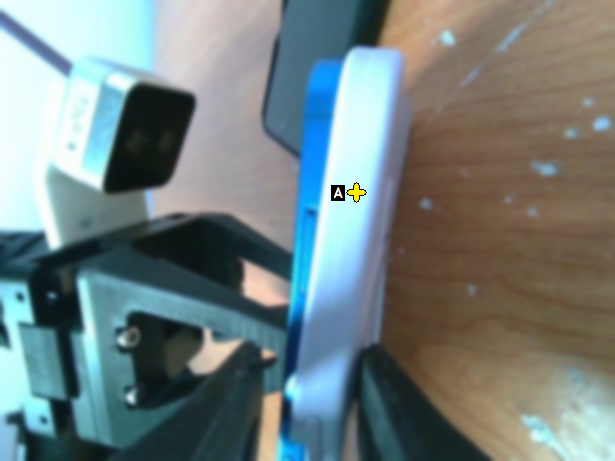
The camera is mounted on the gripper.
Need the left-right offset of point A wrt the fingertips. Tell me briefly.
About 0.3 in right, I think.
